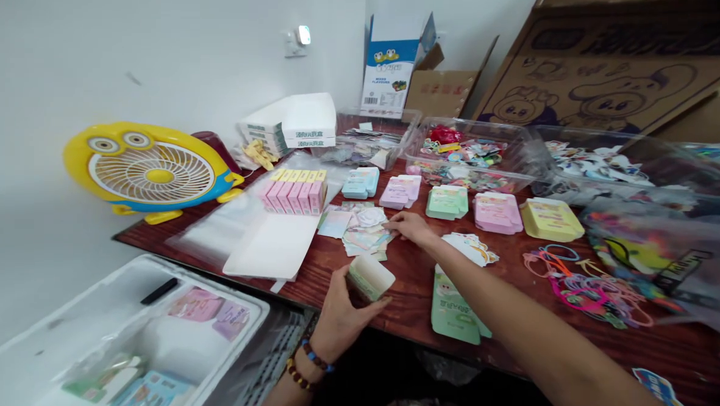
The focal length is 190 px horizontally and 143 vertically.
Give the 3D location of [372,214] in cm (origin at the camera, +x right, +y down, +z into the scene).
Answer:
(3.0, 3.8, 47.5)

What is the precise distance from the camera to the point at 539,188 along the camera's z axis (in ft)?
1.89

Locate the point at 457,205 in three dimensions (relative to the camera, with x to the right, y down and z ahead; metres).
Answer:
(0.240, 0.006, 0.484)

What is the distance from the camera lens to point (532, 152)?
577 millimetres

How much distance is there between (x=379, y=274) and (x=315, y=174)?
354 millimetres

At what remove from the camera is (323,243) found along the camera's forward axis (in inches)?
17.21

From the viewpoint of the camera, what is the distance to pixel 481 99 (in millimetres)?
788

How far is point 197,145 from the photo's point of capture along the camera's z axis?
403 mm

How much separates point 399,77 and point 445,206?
33.44 inches

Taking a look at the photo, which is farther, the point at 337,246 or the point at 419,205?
the point at 419,205

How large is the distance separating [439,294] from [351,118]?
0.93 meters

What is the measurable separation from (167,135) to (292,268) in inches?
17.01

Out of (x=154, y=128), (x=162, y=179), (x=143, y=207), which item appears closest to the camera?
(x=154, y=128)

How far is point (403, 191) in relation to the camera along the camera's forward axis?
51.0cm

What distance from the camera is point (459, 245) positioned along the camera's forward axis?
434 mm

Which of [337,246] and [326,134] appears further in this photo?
[326,134]

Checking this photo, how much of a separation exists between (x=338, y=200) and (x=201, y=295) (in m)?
0.59

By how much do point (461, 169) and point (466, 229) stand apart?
0.900ft

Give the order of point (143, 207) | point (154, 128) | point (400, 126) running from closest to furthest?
point (154, 128)
point (143, 207)
point (400, 126)

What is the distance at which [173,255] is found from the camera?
0.41m

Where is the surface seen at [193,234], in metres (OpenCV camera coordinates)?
(-0.404, 0.101, 0.442)

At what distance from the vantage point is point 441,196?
520 millimetres
